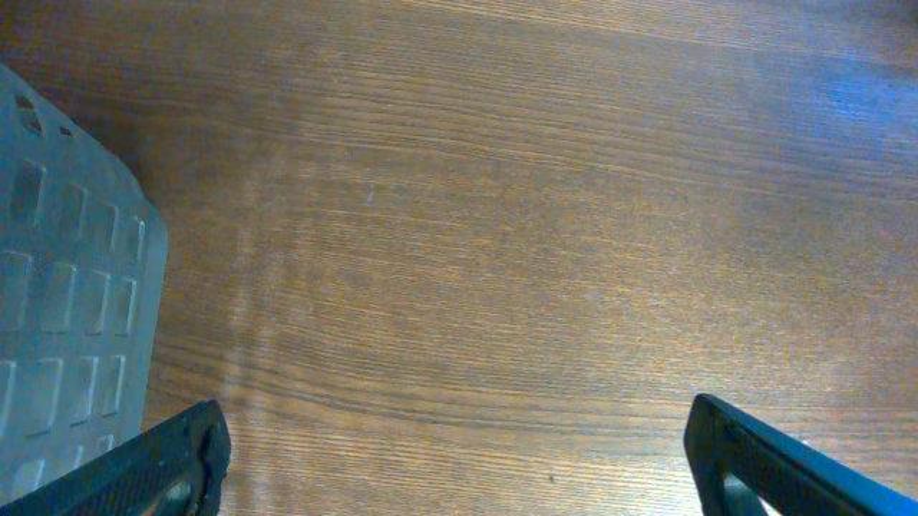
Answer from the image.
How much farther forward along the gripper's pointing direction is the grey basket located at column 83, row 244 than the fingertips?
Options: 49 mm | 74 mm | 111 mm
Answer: 111 mm
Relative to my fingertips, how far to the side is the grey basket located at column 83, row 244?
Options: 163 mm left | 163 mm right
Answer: 163 mm left
